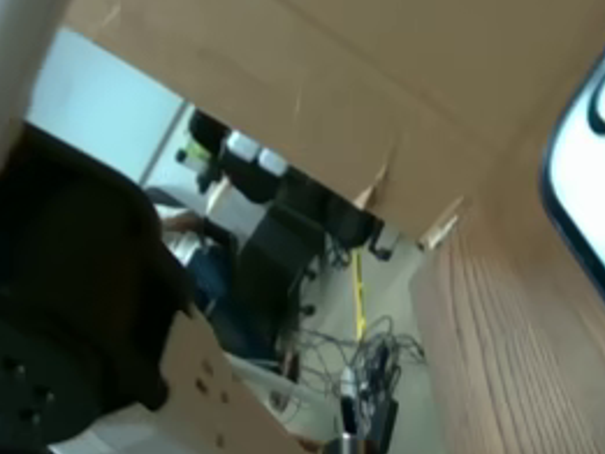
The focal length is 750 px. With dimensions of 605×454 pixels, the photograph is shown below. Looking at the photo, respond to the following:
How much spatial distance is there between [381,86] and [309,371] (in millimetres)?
2826

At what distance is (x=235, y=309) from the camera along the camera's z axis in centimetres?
386.2

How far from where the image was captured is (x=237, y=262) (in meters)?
3.954

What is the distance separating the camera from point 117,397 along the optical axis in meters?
0.265

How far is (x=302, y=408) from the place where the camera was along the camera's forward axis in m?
3.425

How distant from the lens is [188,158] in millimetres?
4384

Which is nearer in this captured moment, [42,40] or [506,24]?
[42,40]

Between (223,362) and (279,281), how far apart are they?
12.192 ft

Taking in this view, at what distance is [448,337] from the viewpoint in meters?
0.775

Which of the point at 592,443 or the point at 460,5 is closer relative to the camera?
the point at 592,443

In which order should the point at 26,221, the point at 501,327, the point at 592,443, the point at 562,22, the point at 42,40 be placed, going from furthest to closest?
the point at 562,22, the point at 501,327, the point at 592,443, the point at 26,221, the point at 42,40

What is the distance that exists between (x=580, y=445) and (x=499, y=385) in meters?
0.135

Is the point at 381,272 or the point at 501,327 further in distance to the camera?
the point at 381,272

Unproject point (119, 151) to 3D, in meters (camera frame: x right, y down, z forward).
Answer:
(-1.005, -0.408, 4.359)

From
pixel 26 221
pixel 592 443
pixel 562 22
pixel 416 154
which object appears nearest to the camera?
pixel 26 221

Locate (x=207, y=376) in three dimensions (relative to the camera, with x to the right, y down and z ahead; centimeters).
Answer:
(-3.8, 6.1, 30.8)

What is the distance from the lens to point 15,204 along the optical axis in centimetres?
25.8

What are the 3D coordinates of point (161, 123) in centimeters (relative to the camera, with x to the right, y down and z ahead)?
(-76.3, -55.6, 429.6)

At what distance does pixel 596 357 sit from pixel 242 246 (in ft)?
11.443

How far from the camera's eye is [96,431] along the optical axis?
276 millimetres

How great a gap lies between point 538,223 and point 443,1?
0.275 meters

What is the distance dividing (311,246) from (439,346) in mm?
3306

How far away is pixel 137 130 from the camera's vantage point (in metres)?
4.310
